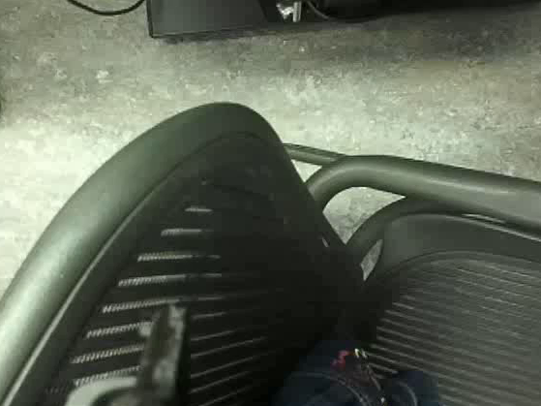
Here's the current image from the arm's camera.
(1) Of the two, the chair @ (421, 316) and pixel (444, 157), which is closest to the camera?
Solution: chair @ (421, 316)
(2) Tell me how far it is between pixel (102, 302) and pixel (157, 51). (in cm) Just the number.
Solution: 97.5
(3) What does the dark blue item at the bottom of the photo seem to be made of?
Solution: Denim fabric
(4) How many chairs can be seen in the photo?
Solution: Two chairs can be seen.
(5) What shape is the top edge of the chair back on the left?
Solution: Curved, like an arch
